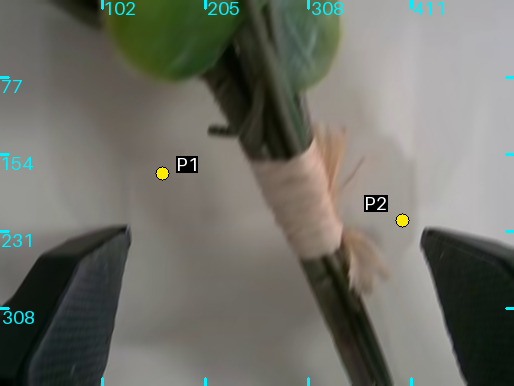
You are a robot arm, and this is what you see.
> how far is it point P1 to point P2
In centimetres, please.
6.4
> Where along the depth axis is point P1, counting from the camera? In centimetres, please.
10.7
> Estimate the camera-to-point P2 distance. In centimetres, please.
11.8
